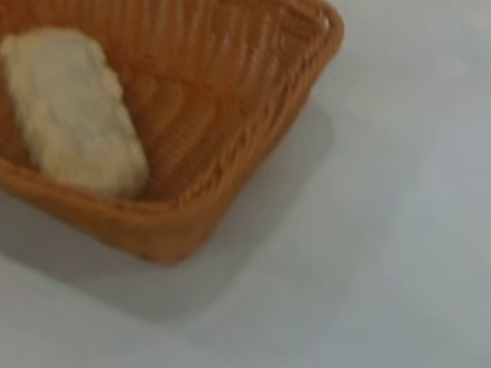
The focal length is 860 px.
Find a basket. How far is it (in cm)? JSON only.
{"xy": [225, 87], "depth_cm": 56.6}
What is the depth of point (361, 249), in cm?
51.9
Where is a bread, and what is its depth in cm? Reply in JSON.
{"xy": [72, 109], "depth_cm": 49.9}
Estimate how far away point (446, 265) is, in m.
0.514
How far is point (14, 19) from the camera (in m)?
0.607
